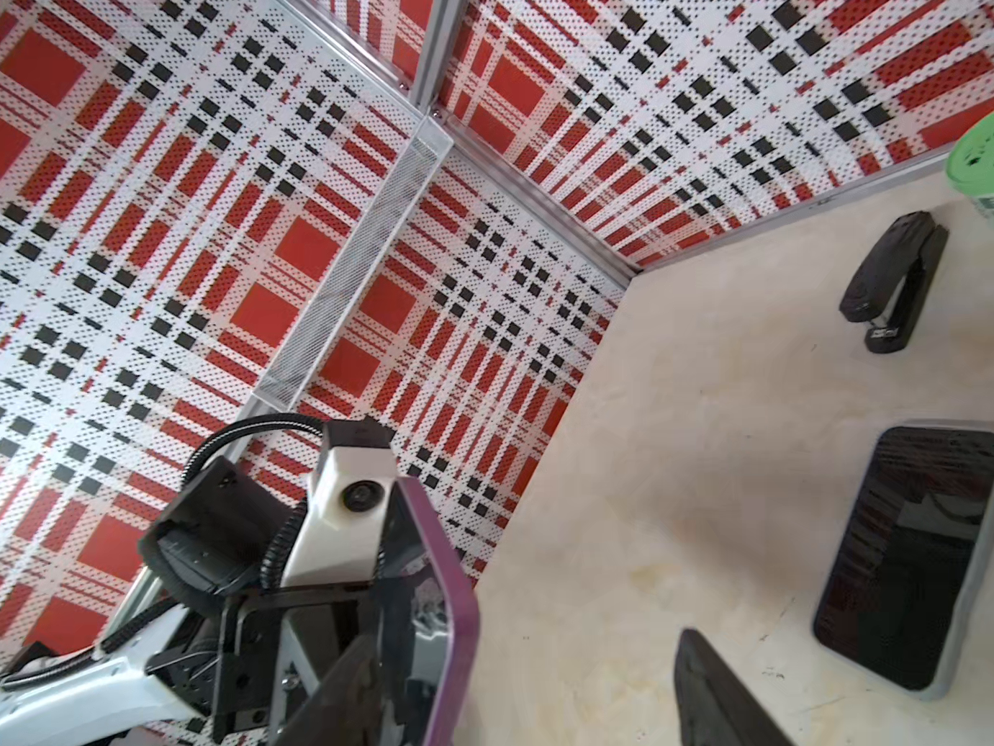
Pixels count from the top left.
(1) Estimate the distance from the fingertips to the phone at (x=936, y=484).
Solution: 12.7 in
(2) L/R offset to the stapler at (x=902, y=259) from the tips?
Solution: 11.5 in to the right
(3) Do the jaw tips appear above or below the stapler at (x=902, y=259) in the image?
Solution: below
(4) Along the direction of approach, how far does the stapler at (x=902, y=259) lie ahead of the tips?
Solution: 11.9 in
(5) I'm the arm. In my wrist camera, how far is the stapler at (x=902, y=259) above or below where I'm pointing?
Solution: 0.2 in up
